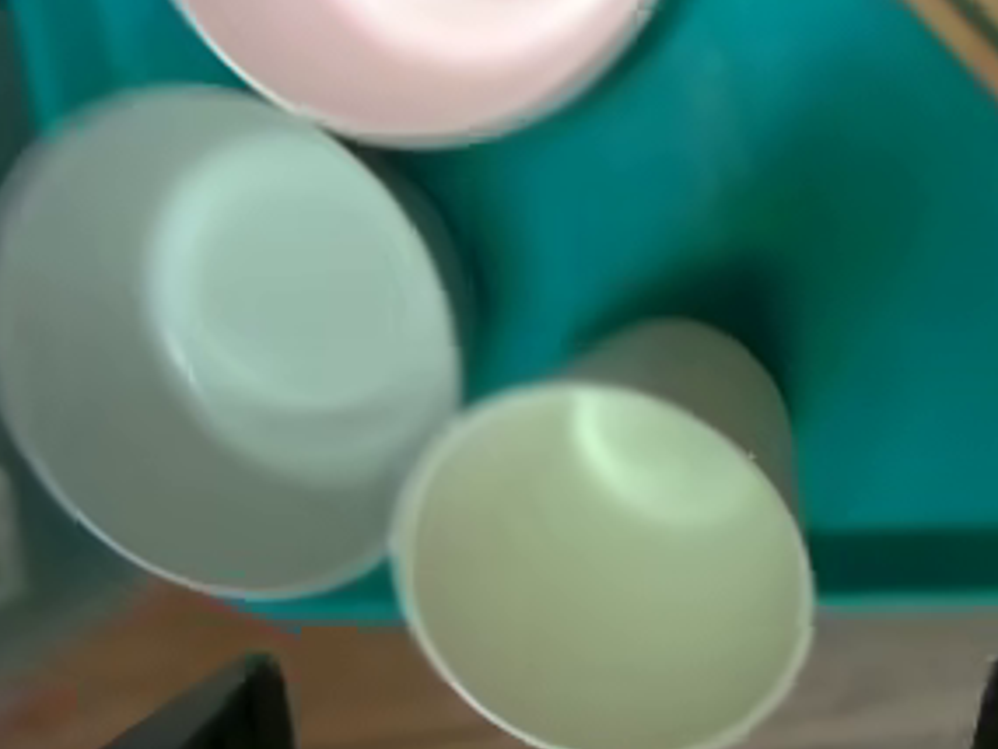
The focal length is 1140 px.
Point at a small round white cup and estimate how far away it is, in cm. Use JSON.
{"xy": [607, 575], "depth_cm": 24.6}
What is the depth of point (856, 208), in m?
0.266
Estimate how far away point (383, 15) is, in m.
0.265
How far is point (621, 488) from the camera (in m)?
0.264
